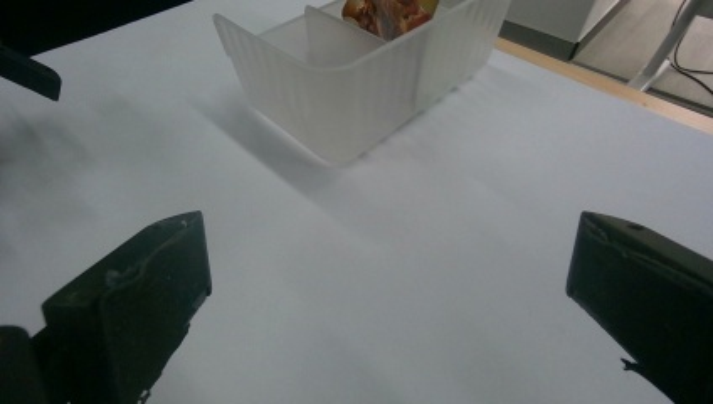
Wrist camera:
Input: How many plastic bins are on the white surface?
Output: There is one plastic bin on the white surface.
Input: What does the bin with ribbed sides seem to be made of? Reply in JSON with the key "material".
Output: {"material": "translucent plastic"}
Input: Does the spot at pixel (495, 324) or the spot at pixel (708, 157) sit farther from the camera?
Output: the spot at pixel (708, 157)
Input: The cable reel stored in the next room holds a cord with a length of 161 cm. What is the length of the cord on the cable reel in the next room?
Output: The cord on the cable reel is 161 cm long.
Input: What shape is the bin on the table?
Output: The bin is a rectangular open-topped box.
